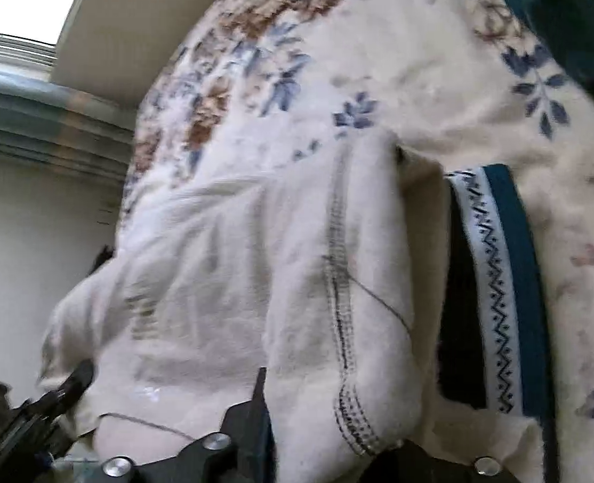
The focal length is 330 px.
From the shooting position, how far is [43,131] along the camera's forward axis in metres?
1.35

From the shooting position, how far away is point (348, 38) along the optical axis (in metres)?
0.37

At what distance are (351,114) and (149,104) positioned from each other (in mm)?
1099

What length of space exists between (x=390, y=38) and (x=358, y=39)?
51 mm

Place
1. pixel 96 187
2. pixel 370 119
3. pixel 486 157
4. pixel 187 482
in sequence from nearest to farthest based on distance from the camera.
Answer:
pixel 187 482 → pixel 486 157 → pixel 370 119 → pixel 96 187

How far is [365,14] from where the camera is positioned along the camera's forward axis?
0.36 metres

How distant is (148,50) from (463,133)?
1518 mm

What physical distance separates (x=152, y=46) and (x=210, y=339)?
156.4cm

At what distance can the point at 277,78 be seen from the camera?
45.6cm

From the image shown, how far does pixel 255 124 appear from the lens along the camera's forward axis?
0.46 meters

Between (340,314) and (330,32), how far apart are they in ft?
1.48

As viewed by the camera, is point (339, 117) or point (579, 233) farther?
point (339, 117)

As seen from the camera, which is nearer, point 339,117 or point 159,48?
point 339,117

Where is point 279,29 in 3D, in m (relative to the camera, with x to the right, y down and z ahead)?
(-0.032, -0.381, 0.499)

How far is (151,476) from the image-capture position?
5.8 cm

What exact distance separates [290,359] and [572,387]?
0.20 m

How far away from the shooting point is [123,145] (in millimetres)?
1633

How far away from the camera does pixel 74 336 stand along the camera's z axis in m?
0.21

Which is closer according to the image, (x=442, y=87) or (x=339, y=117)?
(x=442, y=87)

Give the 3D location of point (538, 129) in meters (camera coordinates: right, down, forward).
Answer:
(0.185, -0.096, 0.195)

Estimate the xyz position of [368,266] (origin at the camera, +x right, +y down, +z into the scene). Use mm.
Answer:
(18, 6, 83)

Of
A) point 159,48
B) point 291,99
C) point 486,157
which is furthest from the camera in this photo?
point 159,48

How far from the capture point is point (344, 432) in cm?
6.2
